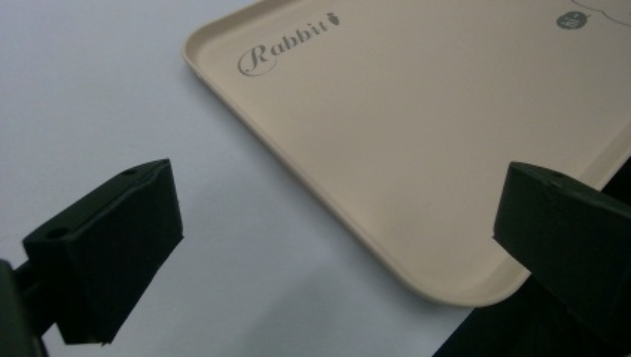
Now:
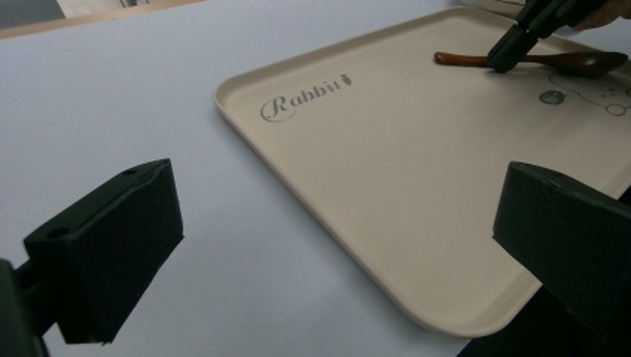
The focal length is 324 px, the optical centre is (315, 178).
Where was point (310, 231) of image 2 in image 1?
[299, 200]
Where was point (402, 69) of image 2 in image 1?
[397, 0]
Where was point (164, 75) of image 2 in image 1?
[127, 30]
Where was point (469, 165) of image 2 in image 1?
[474, 111]
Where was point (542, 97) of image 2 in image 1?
[560, 21]
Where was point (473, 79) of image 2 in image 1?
[480, 6]
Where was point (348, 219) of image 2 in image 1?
[341, 183]
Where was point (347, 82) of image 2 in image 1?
[334, 22]
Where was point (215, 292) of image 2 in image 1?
[200, 275]
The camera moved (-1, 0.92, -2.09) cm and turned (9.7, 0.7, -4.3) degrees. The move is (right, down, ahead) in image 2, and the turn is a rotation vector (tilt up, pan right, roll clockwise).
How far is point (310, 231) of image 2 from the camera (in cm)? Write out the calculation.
Match in image 1: (299, 200)
Lens distortion: small
Corrected for the turn = (299, 200) rotated by (-9.7, -0.7, 4.3) degrees = (291, 255)
Disparity in y = 255 − 231 = 24 px
Pixels from centre = 255 − 178 = 77 px
Depth = (focal length × move down − pixels from centre × move ahead) ÷ disparity = (324 × 0.92 − 77 × (-2.09)) ÷ 24 = (298.08 − (-160.93)) ÷ 24 = 459.01 ÷ 24 = 19.1 cm
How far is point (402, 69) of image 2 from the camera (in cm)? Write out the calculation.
Match in image 1: (397, 0)
Lens distortion: small
Corrected for the turn = (397, 0) rotated by (-9.7, -0.7, 4.3) degrees = (397, 72)
Disparity in x = 397 − 402 = -5 px, too small to triangulate
Estimated depth ≈ 32.7 cm
